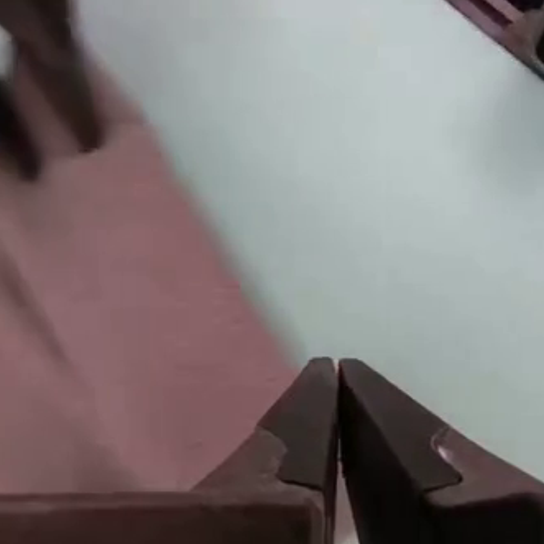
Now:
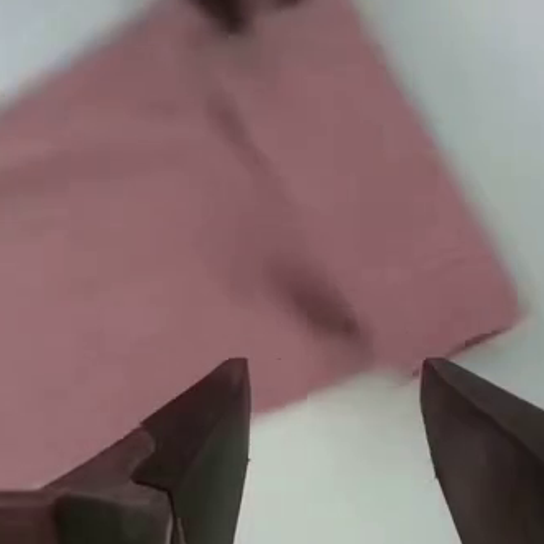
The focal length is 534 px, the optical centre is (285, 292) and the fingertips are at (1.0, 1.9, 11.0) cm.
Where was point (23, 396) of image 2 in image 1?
out of view
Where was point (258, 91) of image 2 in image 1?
[46, 245]
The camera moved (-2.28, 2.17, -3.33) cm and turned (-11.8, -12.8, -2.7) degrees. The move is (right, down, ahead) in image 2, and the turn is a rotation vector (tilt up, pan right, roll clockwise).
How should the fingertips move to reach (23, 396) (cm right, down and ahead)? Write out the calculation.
Match in image 1: out of view, so can't triangulate
Estimated depth ≈ 27.8 cm
Right of the camera = (x - centre x) * depth / focal length = (23 - 285) * 27.8 / 534 = -13.6 cm
Down from the camera = (y - centre y) * depth / focal length = (396 - 292) * 27.8 / 534 = 5.4 cm
Offset = (right, down, depth) - fingertips = (-13.6, 5.4, 27.8) - (1.0, 1.9, 11.0) = (-14.6, 3.5, 16.8) cm
Between the fingers? no
